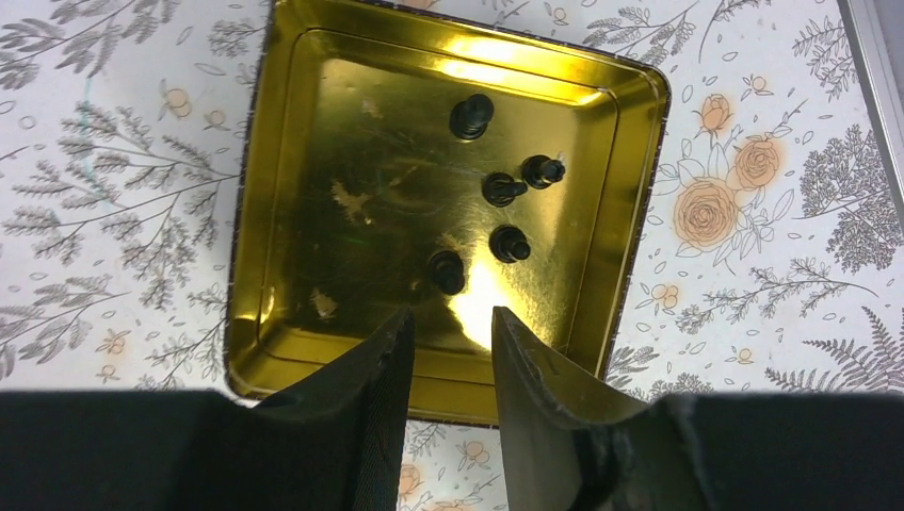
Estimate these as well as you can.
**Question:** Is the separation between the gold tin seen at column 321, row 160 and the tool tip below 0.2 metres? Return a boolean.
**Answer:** true

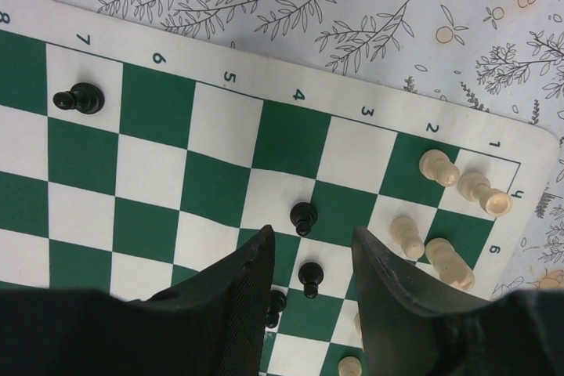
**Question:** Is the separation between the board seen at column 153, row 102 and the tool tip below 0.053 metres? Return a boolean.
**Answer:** false

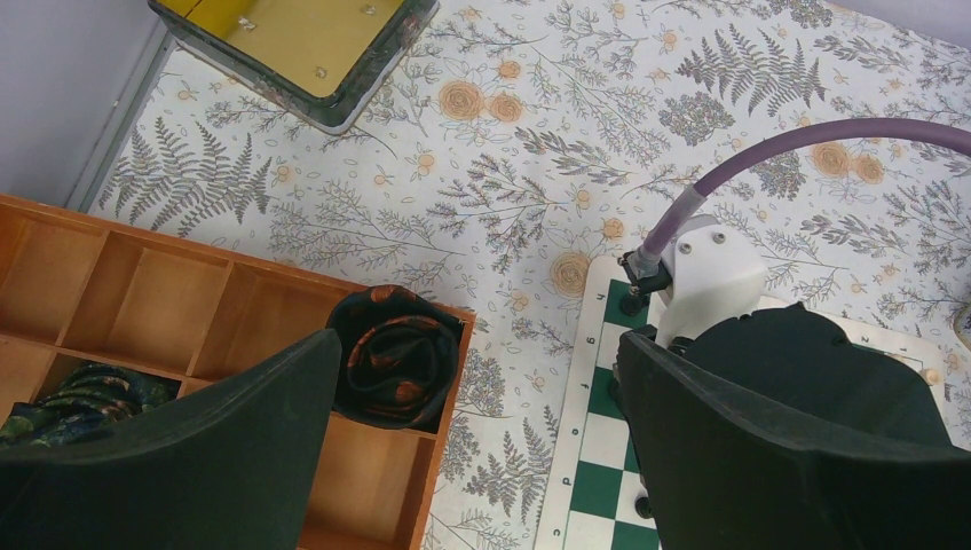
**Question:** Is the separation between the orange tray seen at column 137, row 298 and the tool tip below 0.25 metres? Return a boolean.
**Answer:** false

